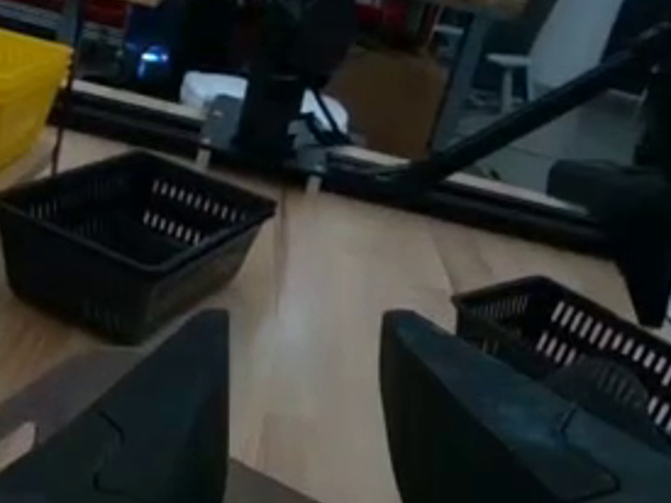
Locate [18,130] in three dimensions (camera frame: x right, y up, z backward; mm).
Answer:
(-209, 79, -497)

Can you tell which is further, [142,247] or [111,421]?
[142,247]

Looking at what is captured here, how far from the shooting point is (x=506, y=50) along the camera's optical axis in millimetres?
3446

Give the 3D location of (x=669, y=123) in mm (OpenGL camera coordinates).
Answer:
(184, 72, -457)

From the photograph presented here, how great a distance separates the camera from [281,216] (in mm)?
667

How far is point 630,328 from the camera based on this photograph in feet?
1.711

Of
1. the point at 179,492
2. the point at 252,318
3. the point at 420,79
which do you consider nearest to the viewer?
the point at 179,492

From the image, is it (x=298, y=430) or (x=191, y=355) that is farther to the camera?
(x=298, y=430)

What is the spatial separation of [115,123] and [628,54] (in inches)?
19.06

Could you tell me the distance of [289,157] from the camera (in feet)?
2.452

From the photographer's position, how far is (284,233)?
2.086 feet

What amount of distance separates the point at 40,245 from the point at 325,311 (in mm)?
205

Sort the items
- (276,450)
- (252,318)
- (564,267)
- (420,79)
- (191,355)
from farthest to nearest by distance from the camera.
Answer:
1. (420,79)
2. (564,267)
3. (252,318)
4. (276,450)
5. (191,355)

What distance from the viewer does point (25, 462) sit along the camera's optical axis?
0.063m

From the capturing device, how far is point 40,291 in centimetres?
41.9

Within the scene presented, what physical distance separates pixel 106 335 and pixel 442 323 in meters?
0.249

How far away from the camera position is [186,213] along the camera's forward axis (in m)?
0.532

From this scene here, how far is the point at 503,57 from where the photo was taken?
3.431 meters

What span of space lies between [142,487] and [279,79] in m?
0.691

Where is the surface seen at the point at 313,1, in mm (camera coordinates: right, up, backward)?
(-20, 218, -683)

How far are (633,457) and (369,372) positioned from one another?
417 millimetres

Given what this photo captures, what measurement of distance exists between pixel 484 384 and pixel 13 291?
39.9 cm
